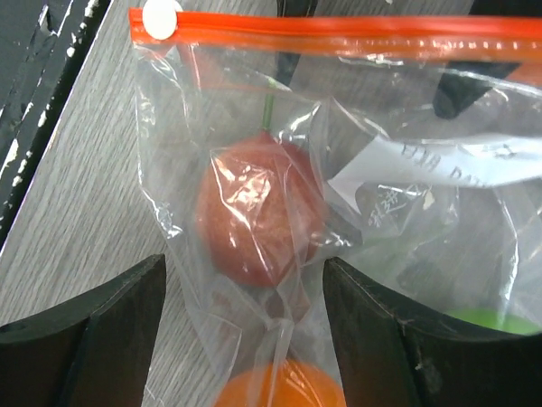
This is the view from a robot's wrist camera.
[request] After turning the image a quarter turn counterclockwise, would the green fruit @ (x=486, y=318) sit above or below the brown fruit @ (x=262, y=210)?
[reply] Above.
[request] If the brown fruit @ (x=262, y=210) is tapped gently on its left side as the camera sees it, so it shifts a bit, are the green fruit @ (x=486, y=318) and the brown fruit @ (x=262, y=210) further apart or closer together afterwards?
[reply] Closer together.
